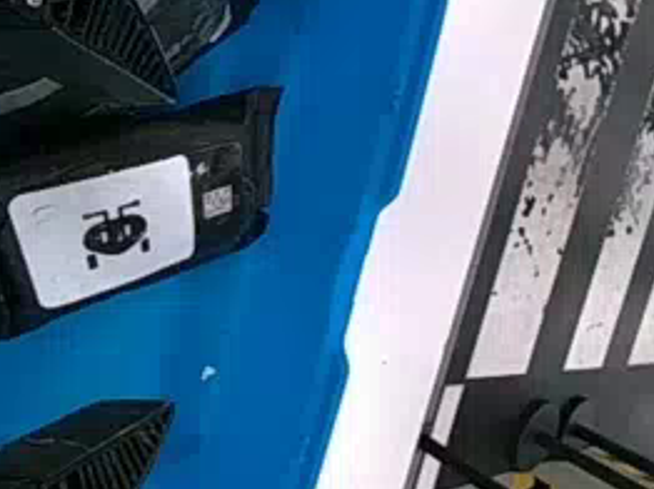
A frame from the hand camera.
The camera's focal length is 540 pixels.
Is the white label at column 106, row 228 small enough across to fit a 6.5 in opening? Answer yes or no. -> yes
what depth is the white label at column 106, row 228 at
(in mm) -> about 210 mm
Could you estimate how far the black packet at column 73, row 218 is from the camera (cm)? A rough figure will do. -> about 20 cm
